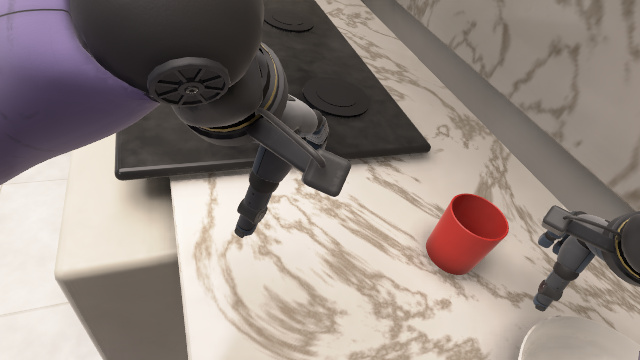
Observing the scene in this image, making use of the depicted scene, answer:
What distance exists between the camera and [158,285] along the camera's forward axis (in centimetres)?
54.0

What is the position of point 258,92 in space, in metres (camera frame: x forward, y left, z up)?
(0.186, 0.031, 0.045)

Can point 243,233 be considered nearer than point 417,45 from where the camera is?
Yes

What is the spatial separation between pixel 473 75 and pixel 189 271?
1036mm

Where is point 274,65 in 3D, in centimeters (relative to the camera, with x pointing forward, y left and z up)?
(20.3, 2.5, 6.4)

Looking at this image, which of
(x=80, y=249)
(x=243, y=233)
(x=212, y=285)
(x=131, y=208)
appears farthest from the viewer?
(x=131, y=208)

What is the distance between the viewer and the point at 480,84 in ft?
3.646

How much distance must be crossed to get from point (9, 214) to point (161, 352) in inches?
45.86

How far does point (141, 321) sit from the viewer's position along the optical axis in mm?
598

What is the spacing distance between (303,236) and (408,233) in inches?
6.47

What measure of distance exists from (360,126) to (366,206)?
0.181m

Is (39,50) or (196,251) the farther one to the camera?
(196,251)

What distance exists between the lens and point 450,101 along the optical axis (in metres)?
0.885

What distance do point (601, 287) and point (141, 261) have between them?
26.76 inches

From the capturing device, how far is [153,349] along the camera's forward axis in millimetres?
687

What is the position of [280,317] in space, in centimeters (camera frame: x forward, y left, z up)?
(42.4, 4.6, -16.0)

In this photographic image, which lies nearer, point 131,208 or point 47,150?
point 47,150

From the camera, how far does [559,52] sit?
818 mm

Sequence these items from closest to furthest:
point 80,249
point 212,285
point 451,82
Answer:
point 212,285, point 80,249, point 451,82

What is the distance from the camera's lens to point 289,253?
0.488 m

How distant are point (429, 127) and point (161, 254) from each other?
0.575 metres

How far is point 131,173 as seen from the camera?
504 millimetres

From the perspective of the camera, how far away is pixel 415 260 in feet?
1.714
